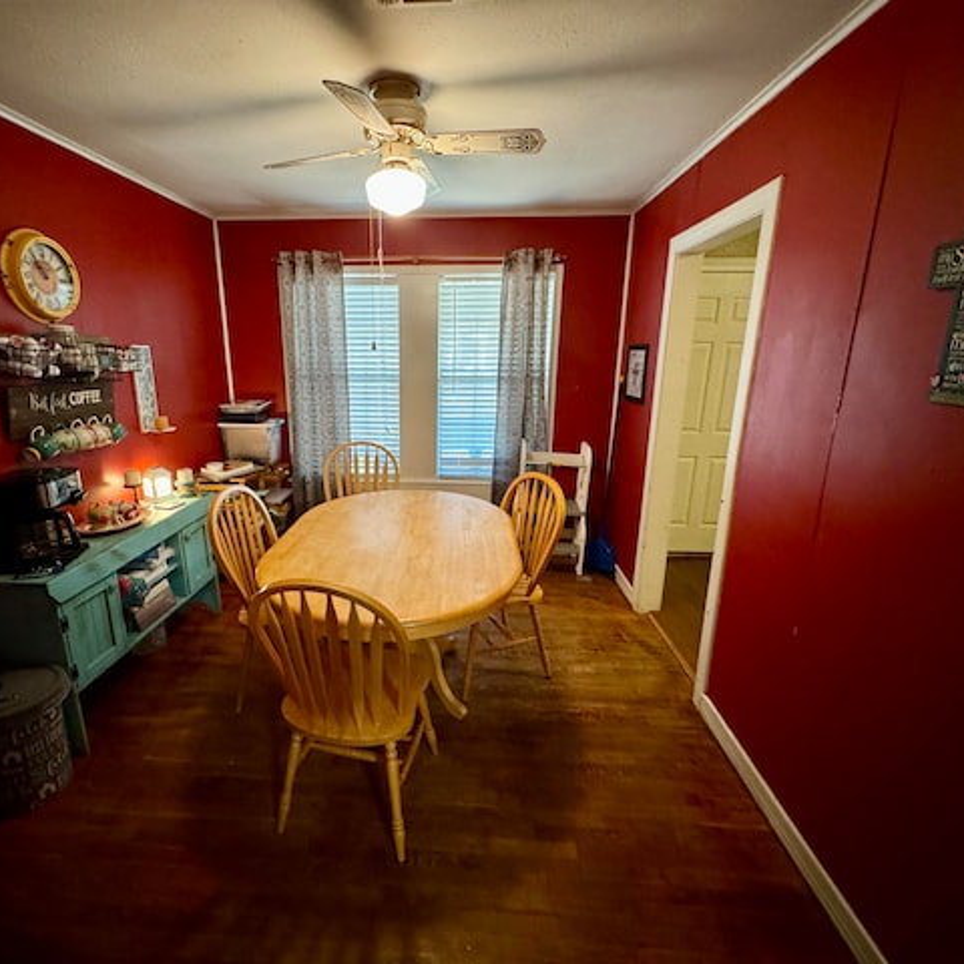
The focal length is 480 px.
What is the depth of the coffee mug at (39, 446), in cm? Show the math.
Endpoints: (22, 449), (61, 449)
Real size: about 16.3 cm
Size in pixels = 61 - 22 = 39 px
Depth = focal length * real size / size in pixels = 480 * 16.3 / 39 = 200.6 cm
